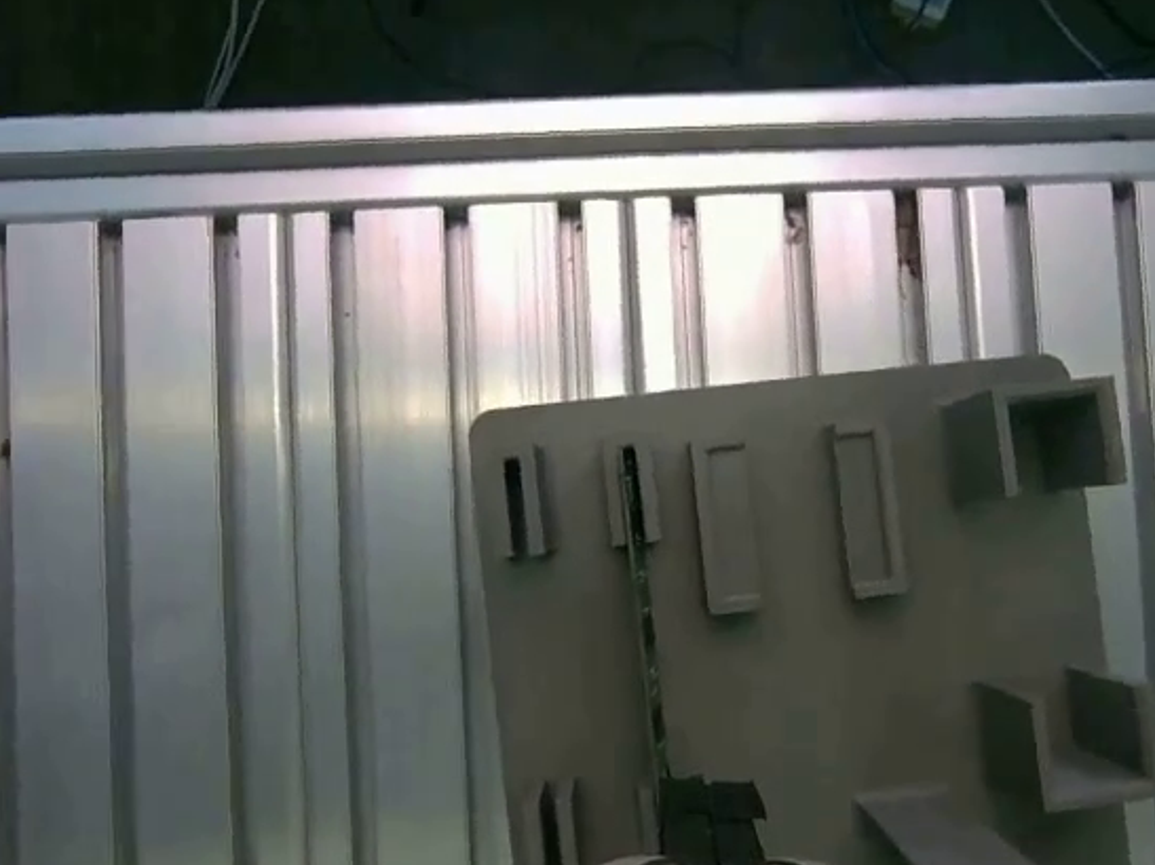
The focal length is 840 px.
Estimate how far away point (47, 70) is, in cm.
113.3
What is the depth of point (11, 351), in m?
0.284
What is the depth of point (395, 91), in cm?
113.3
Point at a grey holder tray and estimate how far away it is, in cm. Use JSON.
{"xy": [871, 572], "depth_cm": 27.3}
